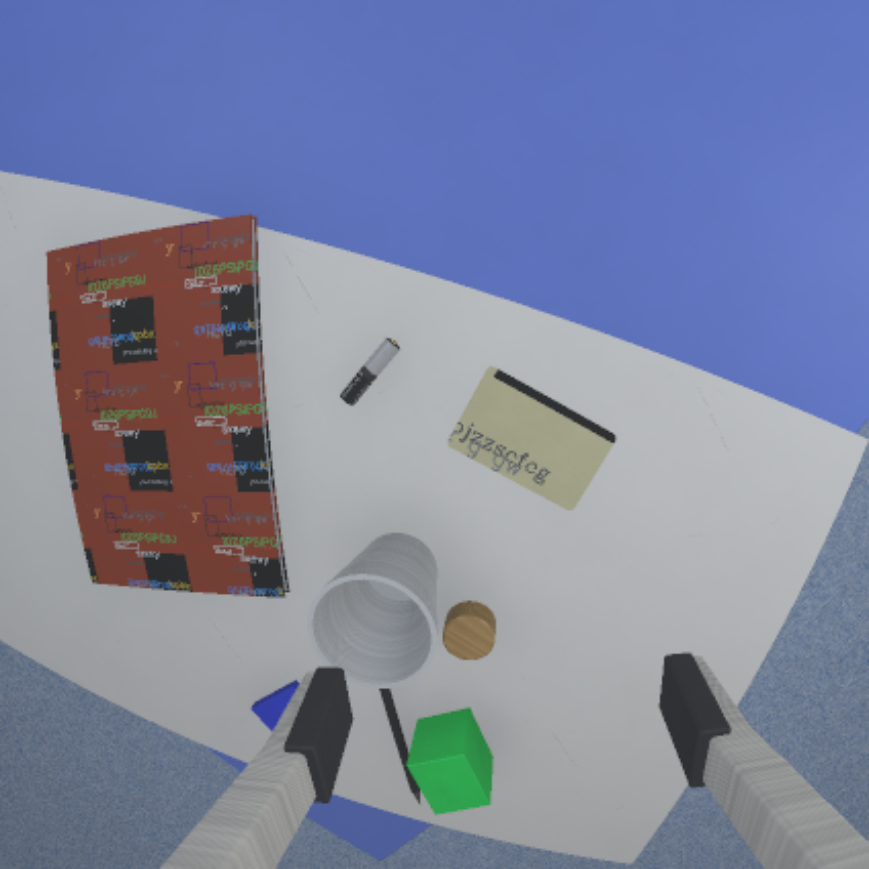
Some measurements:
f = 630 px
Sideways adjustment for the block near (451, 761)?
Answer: Something like 1.2 inches to the left.
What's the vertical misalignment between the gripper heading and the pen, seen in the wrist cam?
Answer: Shift 8.7 inches down to line up.
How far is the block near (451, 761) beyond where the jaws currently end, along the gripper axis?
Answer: Estimated 7.7 inches.
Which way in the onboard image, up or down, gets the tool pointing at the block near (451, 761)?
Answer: Go down to aim at the block near (451, 761).
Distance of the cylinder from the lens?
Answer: 14.7 inches from the camera.
